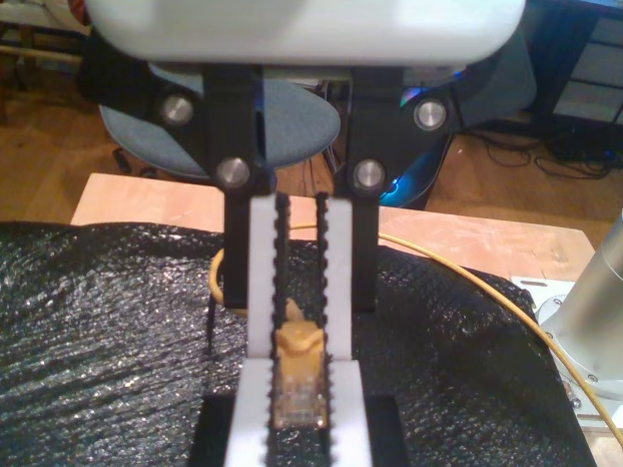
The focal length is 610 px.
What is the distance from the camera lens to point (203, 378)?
43.4 cm

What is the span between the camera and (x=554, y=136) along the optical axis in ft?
8.957

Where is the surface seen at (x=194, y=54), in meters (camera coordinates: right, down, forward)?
(-0.023, -0.035, 0.122)

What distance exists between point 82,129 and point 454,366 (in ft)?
6.434

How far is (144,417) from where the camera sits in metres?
0.405

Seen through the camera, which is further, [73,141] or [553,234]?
[73,141]

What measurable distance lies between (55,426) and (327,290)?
0.320m

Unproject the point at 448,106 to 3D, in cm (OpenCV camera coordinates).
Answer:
(3.2, -3.0, 14.3)

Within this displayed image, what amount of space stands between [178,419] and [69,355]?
9.1cm

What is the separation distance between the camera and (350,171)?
0.466ft

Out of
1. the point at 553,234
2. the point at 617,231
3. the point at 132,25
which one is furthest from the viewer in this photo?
the point at 553,234

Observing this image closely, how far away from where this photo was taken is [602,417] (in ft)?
1.756

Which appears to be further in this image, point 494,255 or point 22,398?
point 494,255

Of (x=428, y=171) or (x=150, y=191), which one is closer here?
(x=150, y=191)

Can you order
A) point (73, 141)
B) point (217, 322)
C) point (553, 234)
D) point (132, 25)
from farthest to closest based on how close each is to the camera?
point (73, 141), point (553, 234), point (217, 322), point (132, 25)

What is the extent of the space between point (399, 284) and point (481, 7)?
1.428ft

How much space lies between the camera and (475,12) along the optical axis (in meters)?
0.115

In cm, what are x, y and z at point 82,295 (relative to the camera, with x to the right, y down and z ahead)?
(-17.4, 4.7, 46.7)

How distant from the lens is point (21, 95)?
224.8 centimetres

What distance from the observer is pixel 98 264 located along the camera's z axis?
492 millimetres

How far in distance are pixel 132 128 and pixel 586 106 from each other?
2074 millimetres

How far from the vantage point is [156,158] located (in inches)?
47.91

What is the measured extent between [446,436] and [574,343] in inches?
8.97
